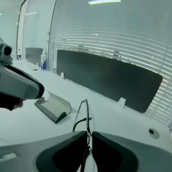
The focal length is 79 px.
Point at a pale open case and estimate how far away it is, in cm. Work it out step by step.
Pixel: (52, 108)
Endpoints: (46, 115), (61, 98)
Apparent size = √((61 − 46)² + (115 − 98)²) = 23 px
Real size ≈ 10.4 cm
Depth = focal length × real size / apparent size = 79 × 10.4 / 23 = 35.7 cm
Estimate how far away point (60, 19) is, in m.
0.563
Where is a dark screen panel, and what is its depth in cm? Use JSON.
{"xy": [108, 83], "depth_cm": 49.6}
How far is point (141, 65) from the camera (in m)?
0.369
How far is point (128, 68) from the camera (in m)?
0.403
